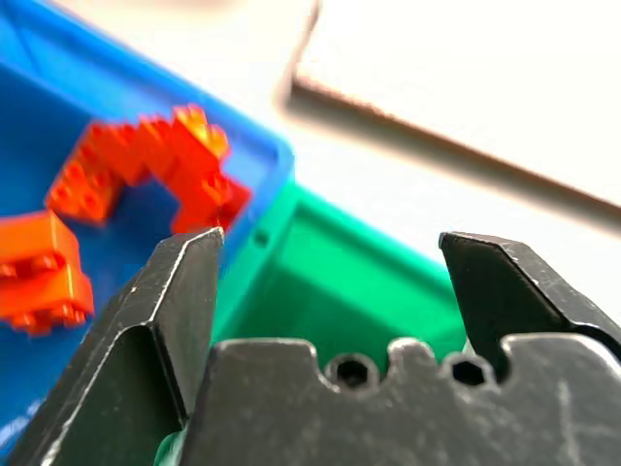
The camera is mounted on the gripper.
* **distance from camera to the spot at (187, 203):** 190 millimeters.
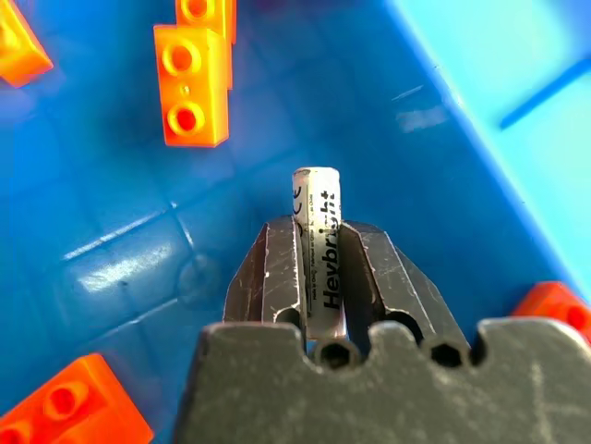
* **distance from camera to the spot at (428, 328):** 62 millimeters.
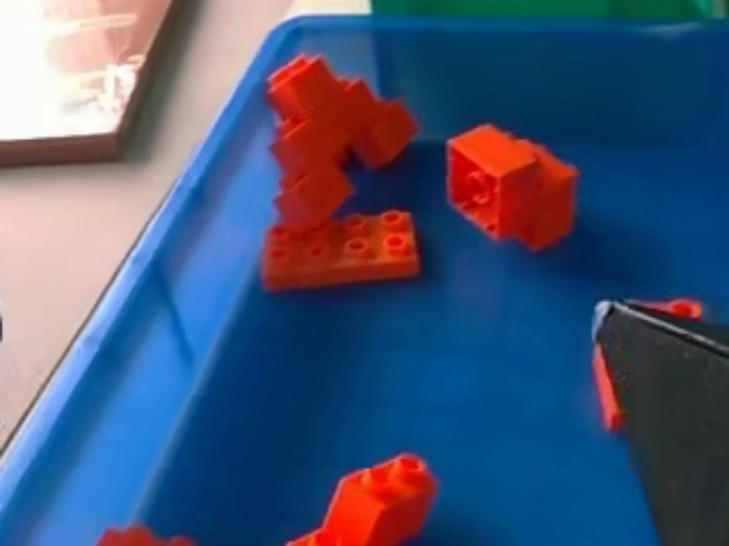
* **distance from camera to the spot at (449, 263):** 350 millimeters.
